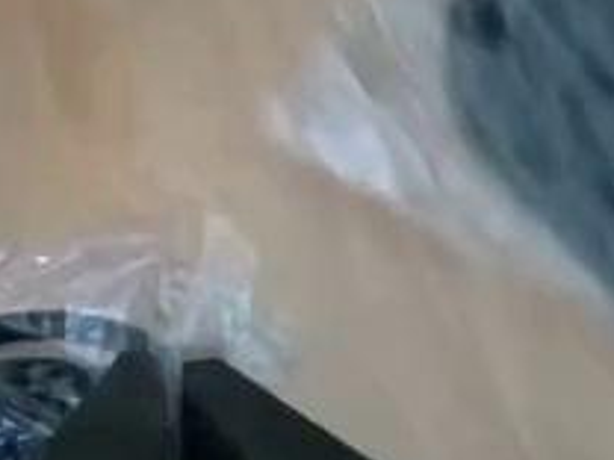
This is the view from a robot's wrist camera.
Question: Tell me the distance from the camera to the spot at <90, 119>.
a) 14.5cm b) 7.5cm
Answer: a

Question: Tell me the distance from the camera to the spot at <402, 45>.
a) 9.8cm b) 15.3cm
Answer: b

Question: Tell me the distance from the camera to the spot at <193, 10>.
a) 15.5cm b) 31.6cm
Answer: a

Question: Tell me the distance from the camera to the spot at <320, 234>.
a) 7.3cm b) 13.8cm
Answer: b

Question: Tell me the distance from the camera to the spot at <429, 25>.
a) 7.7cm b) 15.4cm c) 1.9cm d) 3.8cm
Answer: b

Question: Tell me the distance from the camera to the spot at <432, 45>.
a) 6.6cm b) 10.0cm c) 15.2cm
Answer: c

